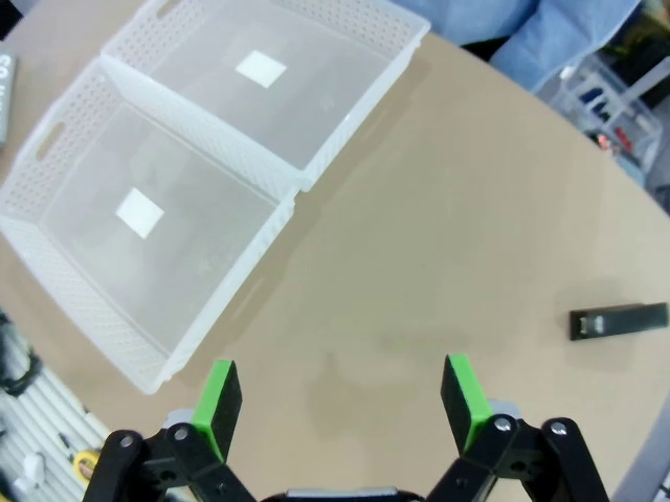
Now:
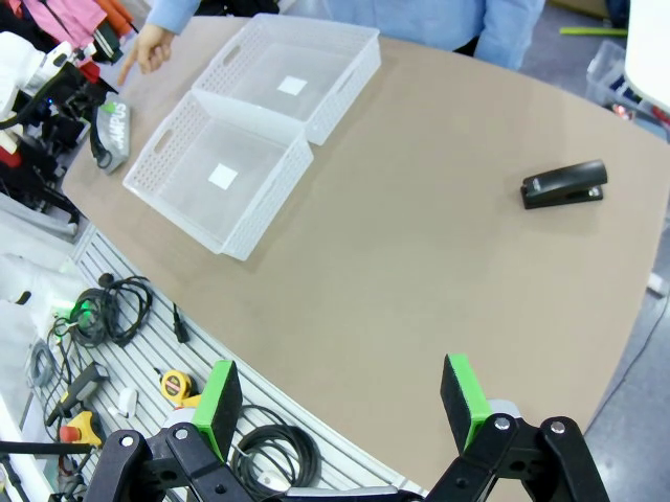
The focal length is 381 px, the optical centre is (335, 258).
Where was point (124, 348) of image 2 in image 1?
[18, 399]
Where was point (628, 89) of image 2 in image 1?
[598, 103]
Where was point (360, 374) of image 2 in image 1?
out of view
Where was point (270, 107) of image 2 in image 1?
[223, 100]
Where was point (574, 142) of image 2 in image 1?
[629, 250]
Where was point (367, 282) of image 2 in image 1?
[370, 425]
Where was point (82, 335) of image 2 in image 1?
out of view
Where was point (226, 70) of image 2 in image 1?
[159, 26]
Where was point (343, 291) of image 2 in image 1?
[335, 434]
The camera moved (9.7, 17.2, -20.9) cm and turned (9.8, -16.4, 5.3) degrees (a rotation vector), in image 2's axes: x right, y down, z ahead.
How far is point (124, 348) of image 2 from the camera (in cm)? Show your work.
In image 1: (18, 399)
Lens distortion: too large to triangulate
Depth by eye ≈ 75.3 cm
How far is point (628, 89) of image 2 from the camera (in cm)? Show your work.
In image 1: (598, 103)
Lens distortion: too large to triangulate
Depth by eye ≈ 124.5 cm
